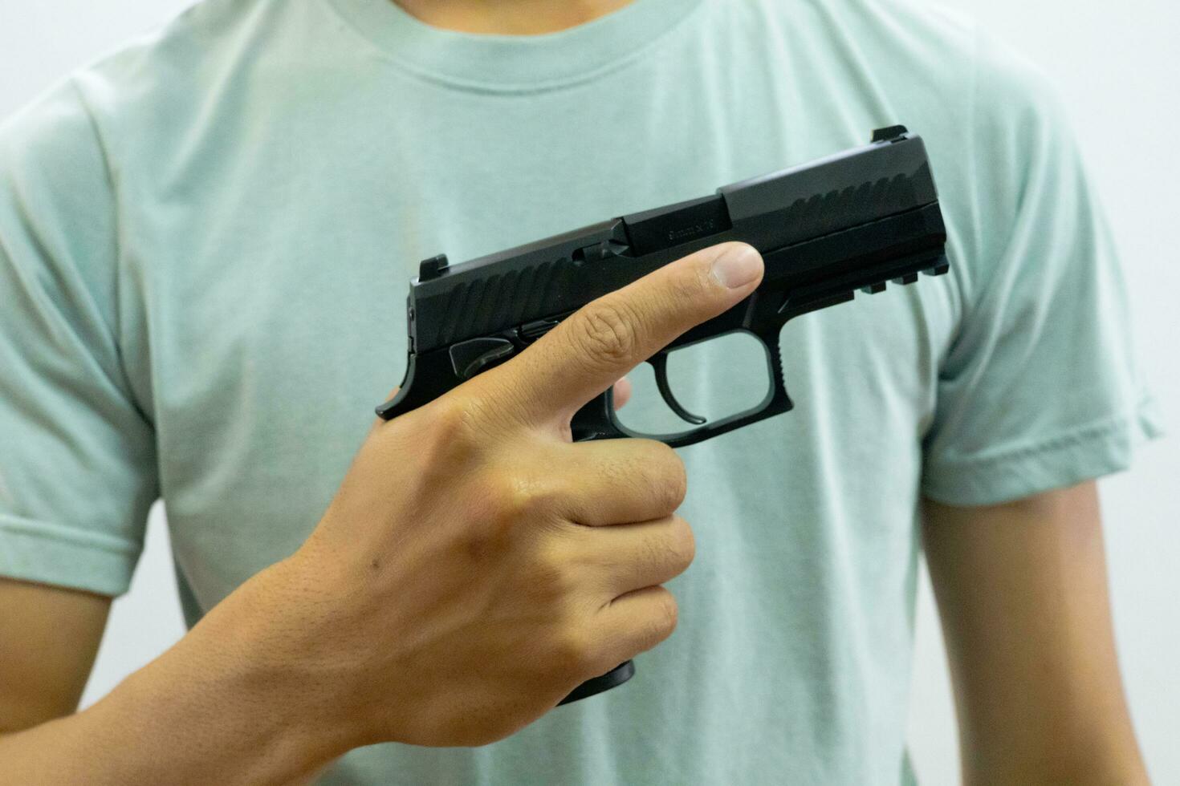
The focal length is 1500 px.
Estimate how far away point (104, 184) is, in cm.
53.7
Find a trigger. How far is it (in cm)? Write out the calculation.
Pixel: (667, 390)
Edge pixels: (652, 356), (694, 424)
Size in pixels = √((694 - 652)² + (424 - 356)²) = 80 px
Real size ≈ 2.6 cm
Distance from the camera = focal length × real size / size in pixels = 1500 × 2.6 / 80 = 48.8 cm
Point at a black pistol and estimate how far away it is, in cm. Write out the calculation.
Pixel: (589, 263)
Edge pixels: (376, 409), (933, 197)
Size in pixels = √((933 - 376)² + (409 - 197)²) = 596 px
Real size ≈ 18.8 cm
Distance from the camera = focal length × real size / size in pixels = 1500 × 18.8 / 596 = 47.3 cm
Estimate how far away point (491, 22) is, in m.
0.556
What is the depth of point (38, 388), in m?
0.521
